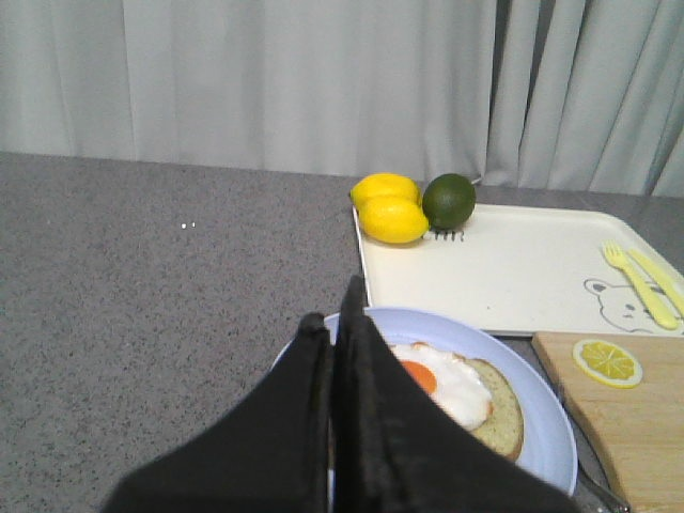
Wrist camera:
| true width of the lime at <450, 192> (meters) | 0.065 |
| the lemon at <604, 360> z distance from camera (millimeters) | 465 |
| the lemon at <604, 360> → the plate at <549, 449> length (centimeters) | 12.6 |
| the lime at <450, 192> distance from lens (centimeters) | 65.0 |
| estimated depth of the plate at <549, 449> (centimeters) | 38.0 |
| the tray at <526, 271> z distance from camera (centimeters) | 61.2 |
